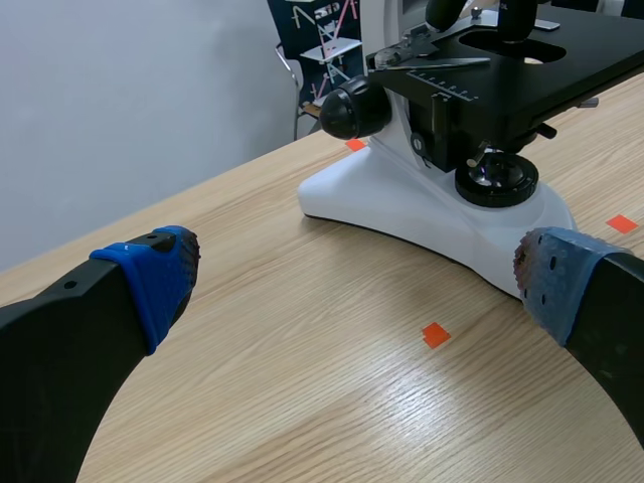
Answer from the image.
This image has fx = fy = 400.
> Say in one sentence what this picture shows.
A white and black microscope stands on a light wooden table marked with small orange-red patches, with two black gripper fingers with blue tips reaching in from the sides.
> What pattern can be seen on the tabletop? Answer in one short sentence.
The tabletop has a light wood-grain pattern.
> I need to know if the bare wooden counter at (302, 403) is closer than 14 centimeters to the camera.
No
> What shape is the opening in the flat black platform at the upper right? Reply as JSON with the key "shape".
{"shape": "round"}
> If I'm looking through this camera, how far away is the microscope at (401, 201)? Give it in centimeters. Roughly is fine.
37 centimeters
